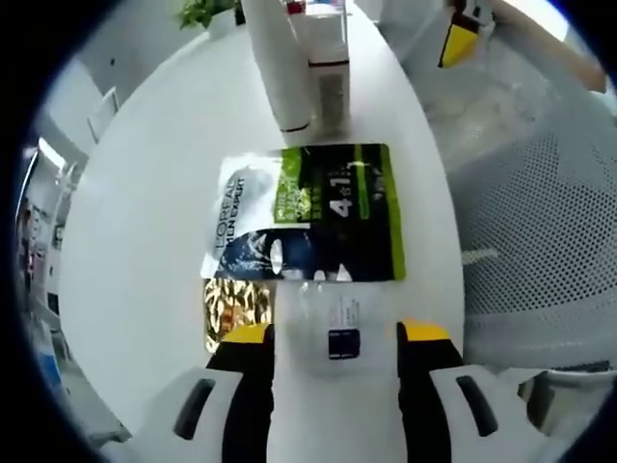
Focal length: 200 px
In this image, the depth of pixel (356,340) is roughly 127 millimetres.
From the lens, pixel (310,377) is about 120 millimetres away.
The actual distance between pixel (310,377) and pixel (273,121) is close to 241 millimetres.
The depth of pixel (190,144) is 196 millimetres.
In this photo, of pixel (273,121) and pixel (160,309), the more distant one is pixel (273,121).
Relative to the camera, pixel (234,105) sits at a depth of 209 millimetres.
A string stretched from pixel (160,309) to pixel (356,340) would measure 184 millimetres.
